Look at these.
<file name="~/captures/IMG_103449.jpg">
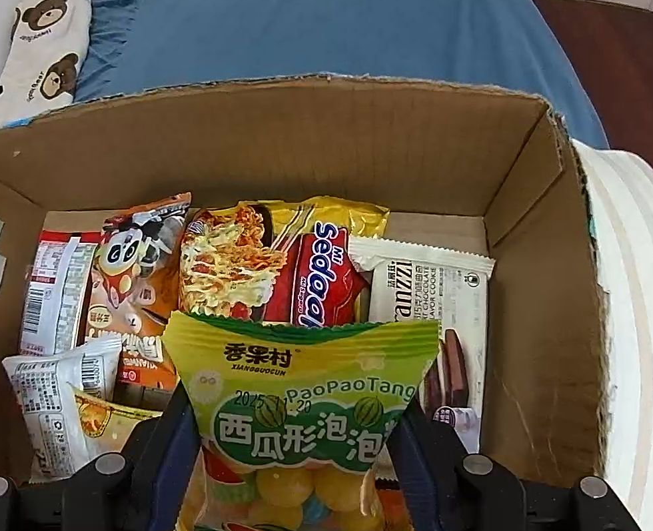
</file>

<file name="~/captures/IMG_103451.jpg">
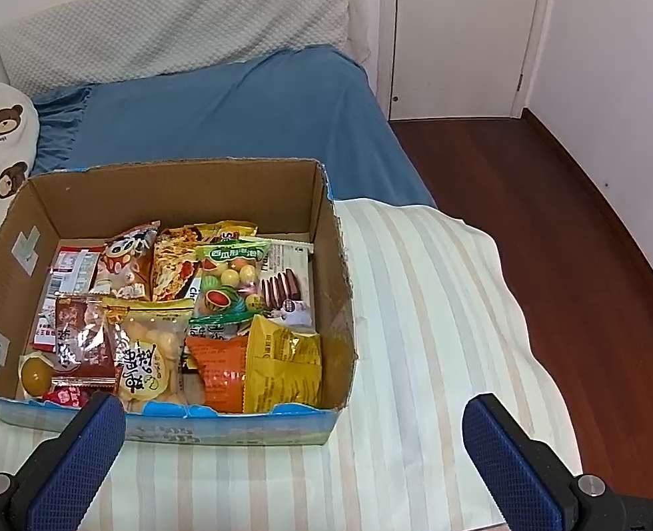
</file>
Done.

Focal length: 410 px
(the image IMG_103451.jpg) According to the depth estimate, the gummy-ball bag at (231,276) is 36 cm from the camera.
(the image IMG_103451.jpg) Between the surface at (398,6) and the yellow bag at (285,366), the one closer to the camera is the yellow bag at (285,366).
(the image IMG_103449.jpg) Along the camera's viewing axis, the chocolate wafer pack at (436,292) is 19 cm out.
